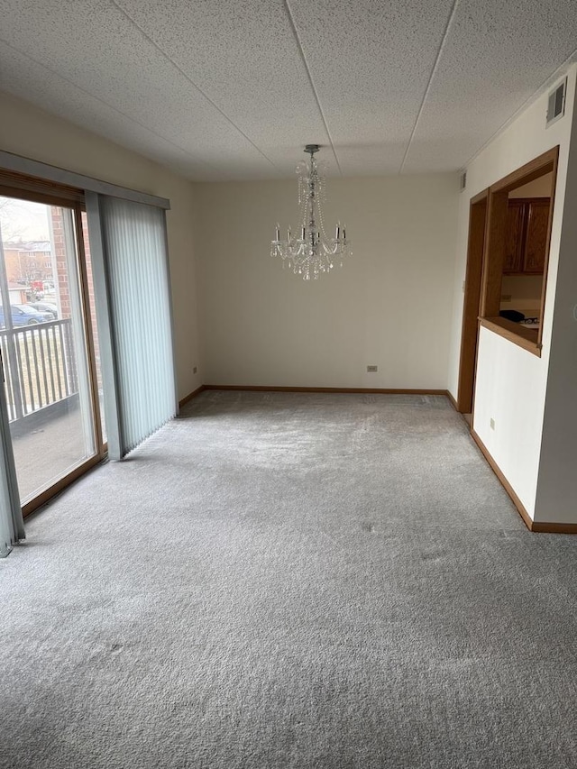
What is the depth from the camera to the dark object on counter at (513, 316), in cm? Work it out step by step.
Edge pixels: (499, 311), (524, 319)
Actual size across the view ≈ 26.1 cm
Size in pixels = √((524 - 499)² + (319 - 311)²) = 26 px
Focal length ≈ 530 px
Depth = focal length · actual size / size in pixels = 530 · 26.1 / 26 = 532.0 cm
